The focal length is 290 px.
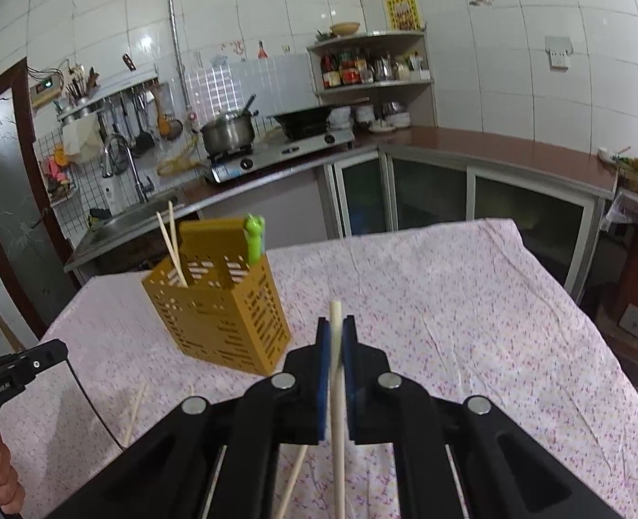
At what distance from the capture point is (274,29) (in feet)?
4.456

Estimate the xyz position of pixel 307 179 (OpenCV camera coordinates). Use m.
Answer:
(-0.053, -0.368, 1.310)

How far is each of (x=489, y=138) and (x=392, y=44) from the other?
0.908 meters

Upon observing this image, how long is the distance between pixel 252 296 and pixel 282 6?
1915 mm

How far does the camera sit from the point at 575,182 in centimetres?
60.3

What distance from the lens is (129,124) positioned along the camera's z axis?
3.670ft

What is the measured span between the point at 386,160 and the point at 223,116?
809 millimetres

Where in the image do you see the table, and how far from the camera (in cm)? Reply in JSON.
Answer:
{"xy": [475, 316], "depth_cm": 33.2}

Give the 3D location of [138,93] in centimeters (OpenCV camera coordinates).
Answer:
(-94.1, -83.1, 109.0)

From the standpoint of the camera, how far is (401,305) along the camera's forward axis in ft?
1.261

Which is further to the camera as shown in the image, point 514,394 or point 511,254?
point 511,254

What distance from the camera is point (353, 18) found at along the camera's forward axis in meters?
1.549

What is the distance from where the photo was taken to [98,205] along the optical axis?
1.248 metres

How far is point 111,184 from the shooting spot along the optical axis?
47.12 inches

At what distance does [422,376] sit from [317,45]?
6.111ft

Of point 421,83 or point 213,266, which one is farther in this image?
point 421,83

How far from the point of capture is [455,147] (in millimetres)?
1074

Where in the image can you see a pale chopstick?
(338, 434)

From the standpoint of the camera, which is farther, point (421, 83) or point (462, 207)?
point (421, 83)
